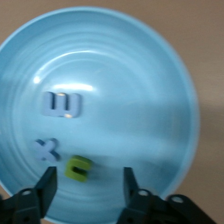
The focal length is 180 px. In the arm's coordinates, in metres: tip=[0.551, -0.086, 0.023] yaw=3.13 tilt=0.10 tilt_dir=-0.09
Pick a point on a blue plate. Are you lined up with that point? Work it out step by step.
Blue plate: pixel (174, 93)
Where the gripper would land: (93, 172)
Offset right in the picture ~ 0.075 m
Offset up in the picture ~ 0.079 m
Picture right, in the arm's axes = (cos(yaw), sin(yaw)) = (cos(3.13), sin(3.13)) = (-1.000, 0.012)
Picture up, in the arm's axes = (-sin(yaw), cos(yaw)) = (-0.012, -1.000)
Move = offset right * picture right + offset up * picture up = 0.075 * (-1.000, 0.012) + 0.079 * (-0.012, -1.000) = (-0.076, -0.078) m
Target = tip + move = (0.551, -0.086) + (-0.076, -0.078) = (0.475, -0.164) m
Distance to move = sqrt((-0.076)**2 + (-0.078)**2) = 0.109 m
Lined up (within 0.02 m)? 0.109 >= 0.02, so no
